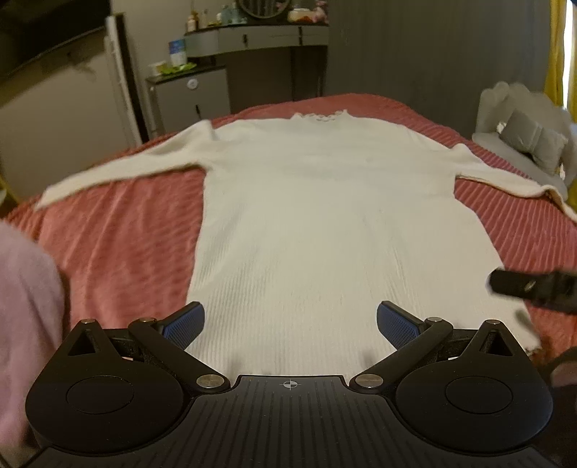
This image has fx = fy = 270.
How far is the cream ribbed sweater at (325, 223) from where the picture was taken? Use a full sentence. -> The z-distance from the camera to the cream ribbed sweater at (325, 223) is 31.8 cm.
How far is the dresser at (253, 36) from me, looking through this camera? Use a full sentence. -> The distance between the lens and the dresser at (253, 36) is 117.5 cm.
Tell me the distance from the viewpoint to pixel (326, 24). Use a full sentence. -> The scene depth at pixel (326, 24) is 137.5 cm.
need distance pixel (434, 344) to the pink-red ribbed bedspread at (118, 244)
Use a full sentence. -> The distance of pixel (434, 344) from the pink-red ribbed bedspread at (118, 244) is about 34.6 cm.
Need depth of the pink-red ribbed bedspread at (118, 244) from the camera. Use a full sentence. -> Measured from the camera, the pink-red ribbed bedspread at (118, 244) is 29.3 cm away.
